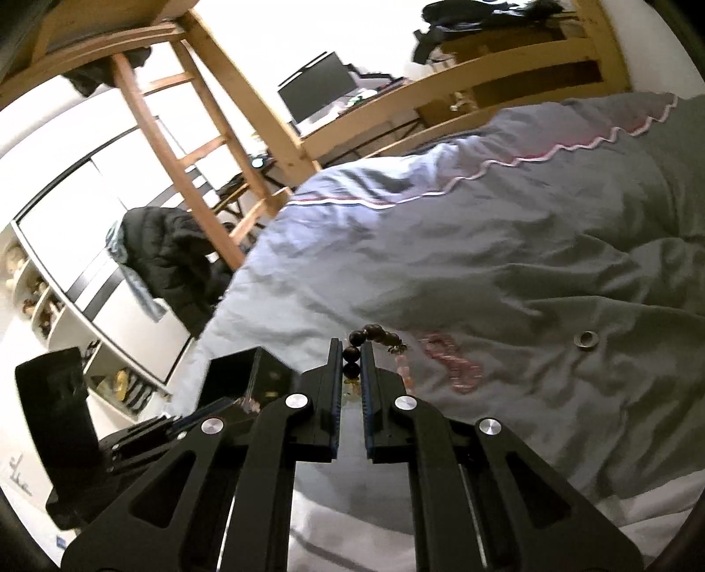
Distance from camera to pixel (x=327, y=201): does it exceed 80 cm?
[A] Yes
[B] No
[B] No
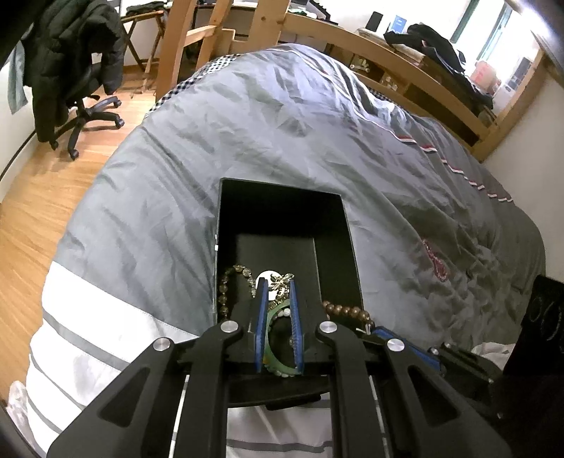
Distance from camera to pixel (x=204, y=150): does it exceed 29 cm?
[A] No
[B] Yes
[A] No
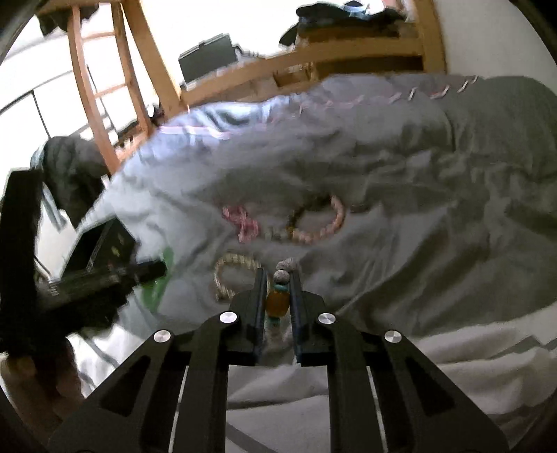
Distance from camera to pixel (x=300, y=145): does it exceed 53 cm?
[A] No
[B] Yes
[A] No
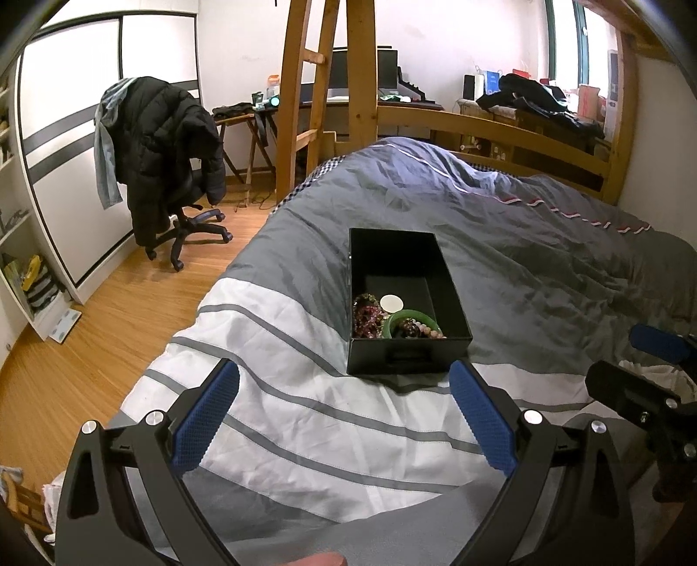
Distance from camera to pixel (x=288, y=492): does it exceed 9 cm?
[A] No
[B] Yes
[B] Yes
